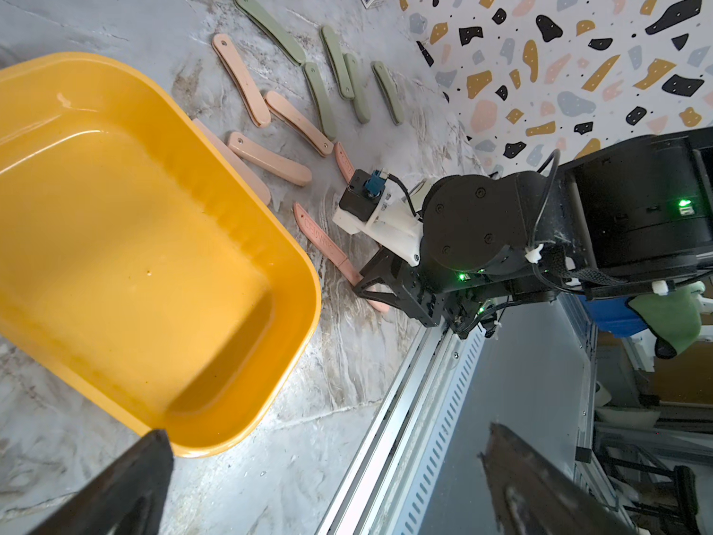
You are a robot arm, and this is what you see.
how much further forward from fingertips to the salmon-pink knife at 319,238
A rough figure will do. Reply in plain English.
The forward distance from the fingertips along the gripper's pointing direction to the salmon-pink knife at 319,238 is 274 mm.

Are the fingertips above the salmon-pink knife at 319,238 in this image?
No.

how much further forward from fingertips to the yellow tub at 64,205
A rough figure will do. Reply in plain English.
The approach-axis offset between the TCP and the yellow tub is 159 mm.

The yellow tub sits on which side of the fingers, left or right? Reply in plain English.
The side of the gripper that the yellow tub is on is the left.

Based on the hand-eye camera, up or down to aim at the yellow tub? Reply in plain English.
Going by the hand-eye camera, the hand must shift toward the yellow tub up.

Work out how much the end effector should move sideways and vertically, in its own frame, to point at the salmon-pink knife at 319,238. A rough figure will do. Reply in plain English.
To center the salmon-pink knife at 319,238 on the tool axis, the gripper moves 10 mm left and 54 mm down.

